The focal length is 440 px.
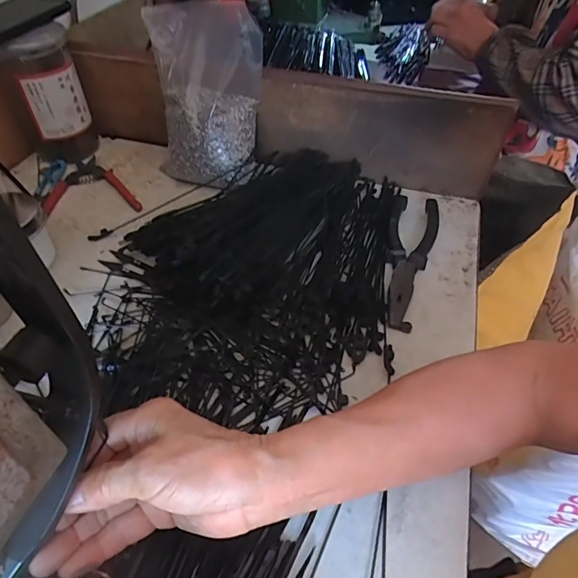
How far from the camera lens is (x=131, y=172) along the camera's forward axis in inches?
23.18

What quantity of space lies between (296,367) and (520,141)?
27.10 inches

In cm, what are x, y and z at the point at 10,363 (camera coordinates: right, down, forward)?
(-11.2, 3.0, 17.9)

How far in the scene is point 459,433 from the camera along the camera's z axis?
269mm

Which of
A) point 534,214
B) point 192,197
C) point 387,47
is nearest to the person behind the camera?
point 192,197

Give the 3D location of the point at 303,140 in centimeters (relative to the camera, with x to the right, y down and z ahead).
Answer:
(1.9, -18.8, 56.2)

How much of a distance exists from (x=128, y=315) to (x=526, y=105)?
0.66 metres

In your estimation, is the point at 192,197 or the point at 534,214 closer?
the point at 192,197

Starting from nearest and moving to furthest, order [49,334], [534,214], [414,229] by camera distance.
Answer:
[49,334]
[414,229]
[534,214]

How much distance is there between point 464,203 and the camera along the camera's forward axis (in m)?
0.54

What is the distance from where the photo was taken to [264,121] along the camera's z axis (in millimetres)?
561

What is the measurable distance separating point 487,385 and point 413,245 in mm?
210

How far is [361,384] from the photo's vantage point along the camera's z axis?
0.37m

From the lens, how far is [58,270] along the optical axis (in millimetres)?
458

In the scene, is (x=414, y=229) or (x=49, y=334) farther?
(x=414, y=229)

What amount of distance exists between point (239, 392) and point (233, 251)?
142 millimetres

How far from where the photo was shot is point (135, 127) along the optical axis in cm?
62.8

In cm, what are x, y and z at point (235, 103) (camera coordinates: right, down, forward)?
(-6.3, -21.8, 52.2)

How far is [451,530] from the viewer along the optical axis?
29.5cm

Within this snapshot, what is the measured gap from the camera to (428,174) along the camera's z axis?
1.772 feet

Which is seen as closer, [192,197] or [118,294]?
[118,294]

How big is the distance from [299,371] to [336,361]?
1.35 inches

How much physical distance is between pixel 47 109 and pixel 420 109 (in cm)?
44.9
